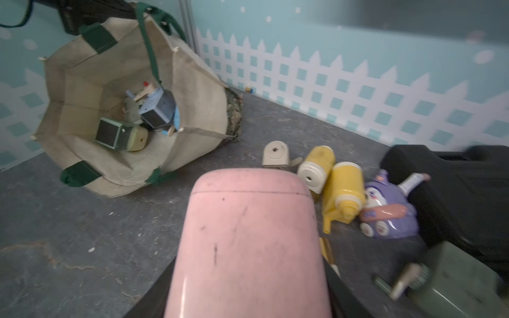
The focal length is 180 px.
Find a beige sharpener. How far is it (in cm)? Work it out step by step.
Location: (275, 154)
Edges: (262, 153), (289, 156)
Size in the image = sqrt((289 - 262)^2 + (156 - 153)^2) = 27 px
Real size: about 5.0 cm
Distance from the camera = focal length * real size / size in the image = 180 * 5.0 / 27 = 33.3 cm
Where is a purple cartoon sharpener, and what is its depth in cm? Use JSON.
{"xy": [388, 217], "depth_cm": 25.8}
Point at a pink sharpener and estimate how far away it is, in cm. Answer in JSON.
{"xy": [248, 234], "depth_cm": 6.7}
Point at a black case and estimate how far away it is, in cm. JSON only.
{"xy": [454, 186], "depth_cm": 28.9}
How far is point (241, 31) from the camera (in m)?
0.598
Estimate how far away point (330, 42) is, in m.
0.459
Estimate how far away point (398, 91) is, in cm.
42.6
